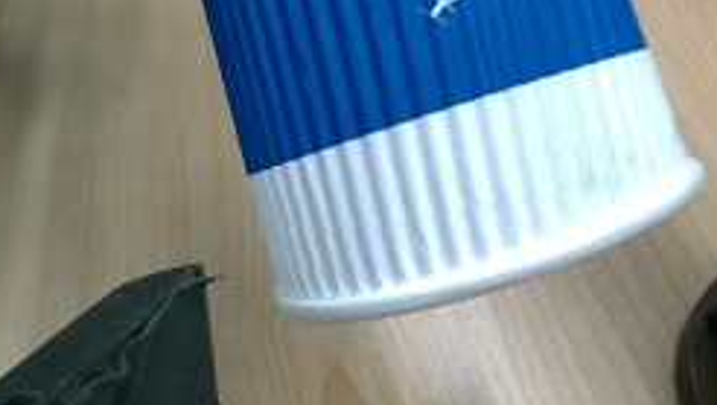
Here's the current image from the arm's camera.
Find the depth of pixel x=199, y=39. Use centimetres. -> Approx. 31.2 centimetres
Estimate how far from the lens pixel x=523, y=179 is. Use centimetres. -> Approx. 7.6 centimetres
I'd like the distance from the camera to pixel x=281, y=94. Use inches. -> Approx. 3.4 inches
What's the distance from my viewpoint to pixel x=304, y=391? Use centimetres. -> Approx. 18.6 centimetres
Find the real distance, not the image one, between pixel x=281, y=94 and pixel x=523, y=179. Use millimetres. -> Approx. 34 millimetres
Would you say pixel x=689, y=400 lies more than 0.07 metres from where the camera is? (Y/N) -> Y
